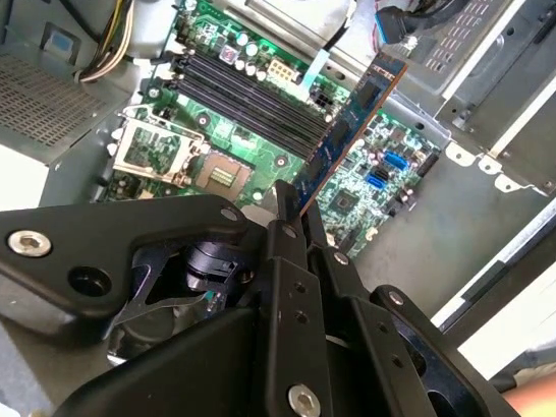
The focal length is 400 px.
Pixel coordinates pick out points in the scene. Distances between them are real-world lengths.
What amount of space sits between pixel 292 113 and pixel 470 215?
15.8 cm

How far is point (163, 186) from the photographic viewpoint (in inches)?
14.29

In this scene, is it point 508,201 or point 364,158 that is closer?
point 508,201

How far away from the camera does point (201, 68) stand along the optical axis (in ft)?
1.018

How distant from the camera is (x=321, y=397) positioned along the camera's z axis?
6.4 cm

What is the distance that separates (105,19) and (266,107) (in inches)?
5.40

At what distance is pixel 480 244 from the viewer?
275 millimetres

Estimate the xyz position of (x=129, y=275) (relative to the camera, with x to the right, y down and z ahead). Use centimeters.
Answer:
(-2.8, 1.2, 7.4)

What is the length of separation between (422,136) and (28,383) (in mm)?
348

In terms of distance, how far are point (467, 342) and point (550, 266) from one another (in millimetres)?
67

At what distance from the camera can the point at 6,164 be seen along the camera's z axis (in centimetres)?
19.9

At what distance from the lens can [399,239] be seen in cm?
36.2

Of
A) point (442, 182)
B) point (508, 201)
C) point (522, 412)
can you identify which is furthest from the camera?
point (522, 412)

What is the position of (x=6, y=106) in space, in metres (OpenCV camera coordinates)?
(-0.153, -0.058, 0.225)

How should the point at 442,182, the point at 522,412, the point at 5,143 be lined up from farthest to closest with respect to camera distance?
the point at 522,412 > the point at 442,182 > the point at 5,143

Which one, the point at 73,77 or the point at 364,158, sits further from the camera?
the point at 364,158

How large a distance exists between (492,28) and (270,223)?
14.9 cm

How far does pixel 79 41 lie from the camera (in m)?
0.312

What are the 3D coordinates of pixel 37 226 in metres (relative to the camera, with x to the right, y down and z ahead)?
(-0.044, 0.003, 0.073)

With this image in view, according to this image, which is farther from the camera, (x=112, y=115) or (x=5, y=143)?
(x=112, y=115)

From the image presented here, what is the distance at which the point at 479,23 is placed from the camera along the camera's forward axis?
205 millimetres

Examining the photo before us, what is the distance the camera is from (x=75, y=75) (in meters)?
0.300

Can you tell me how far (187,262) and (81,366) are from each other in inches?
1.76
